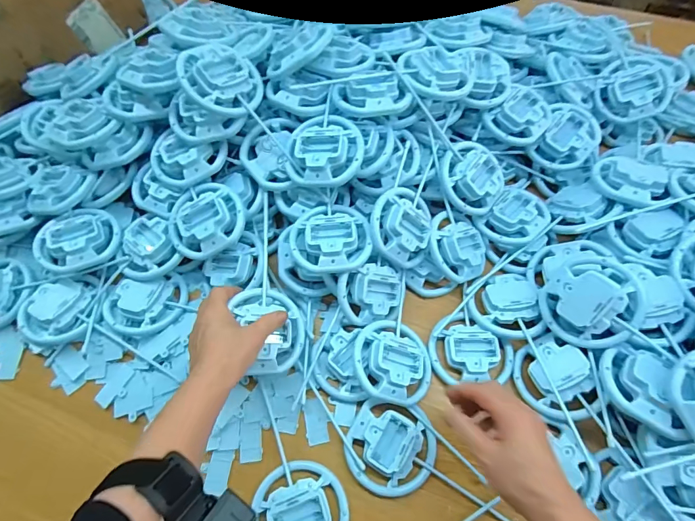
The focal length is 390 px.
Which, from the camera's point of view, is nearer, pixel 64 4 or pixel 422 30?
pixel 422 30

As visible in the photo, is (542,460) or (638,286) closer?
(542,460)

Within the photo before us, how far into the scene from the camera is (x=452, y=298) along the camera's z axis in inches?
21.65

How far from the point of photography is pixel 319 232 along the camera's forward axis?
0.492 metres

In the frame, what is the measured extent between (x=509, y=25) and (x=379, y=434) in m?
0.661

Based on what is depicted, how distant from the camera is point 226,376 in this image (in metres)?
0.367

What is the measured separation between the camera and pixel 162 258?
1.738 feet

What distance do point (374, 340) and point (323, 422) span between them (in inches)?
4.62

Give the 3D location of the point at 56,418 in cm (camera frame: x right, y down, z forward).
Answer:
(-35.9, 19.5, 48.2)

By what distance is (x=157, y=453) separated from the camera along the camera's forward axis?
300 mm

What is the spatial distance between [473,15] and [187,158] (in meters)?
0.497

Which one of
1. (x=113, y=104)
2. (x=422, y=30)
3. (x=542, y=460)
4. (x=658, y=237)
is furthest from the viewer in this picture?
(x=422, y=30)

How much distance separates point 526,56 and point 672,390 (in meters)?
0.530

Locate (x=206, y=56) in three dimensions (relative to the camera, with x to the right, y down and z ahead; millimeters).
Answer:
(-176, -255, 490)

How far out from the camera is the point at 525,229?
54.6cm

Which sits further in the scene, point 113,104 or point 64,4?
point 64,4

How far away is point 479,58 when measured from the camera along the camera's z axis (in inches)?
22.38

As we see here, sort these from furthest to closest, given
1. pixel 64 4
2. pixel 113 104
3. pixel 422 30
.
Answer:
1. pixel 64 4
2. pixel 422 30
3. pixel 113 104

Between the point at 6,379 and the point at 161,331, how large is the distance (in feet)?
0.688

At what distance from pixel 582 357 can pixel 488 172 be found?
26.9 cm

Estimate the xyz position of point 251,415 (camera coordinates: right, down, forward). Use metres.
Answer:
(-0.118, 0.190, 0.479)

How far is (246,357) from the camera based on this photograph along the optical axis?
0.390 meters

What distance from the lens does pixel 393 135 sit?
523 mm
